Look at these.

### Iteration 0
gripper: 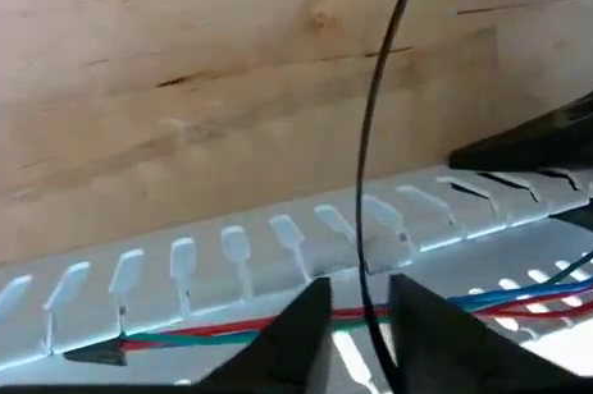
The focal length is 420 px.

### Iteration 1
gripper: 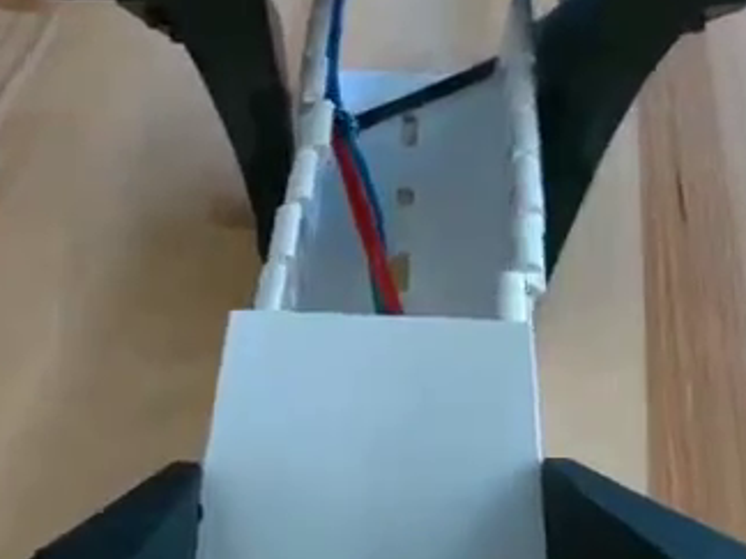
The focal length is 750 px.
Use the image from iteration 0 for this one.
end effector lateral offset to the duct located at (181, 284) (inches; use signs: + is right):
-2.0
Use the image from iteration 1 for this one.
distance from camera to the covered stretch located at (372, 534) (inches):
3.8
